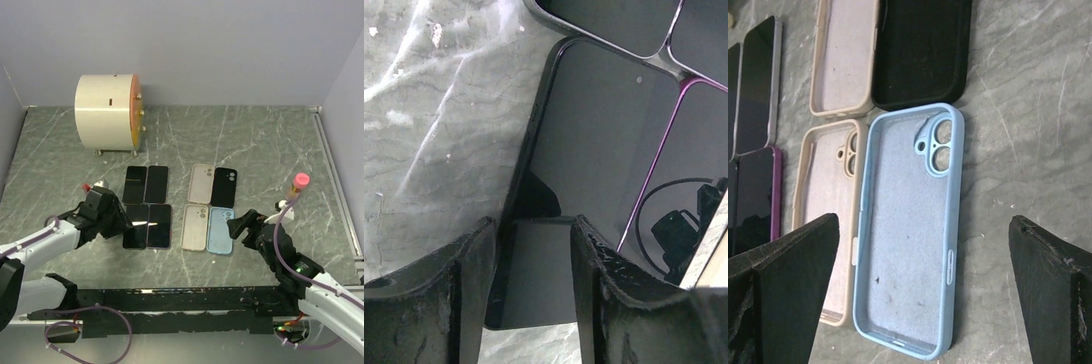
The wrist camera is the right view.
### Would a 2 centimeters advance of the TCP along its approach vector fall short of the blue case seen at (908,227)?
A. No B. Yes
B

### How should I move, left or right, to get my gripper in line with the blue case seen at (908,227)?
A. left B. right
A

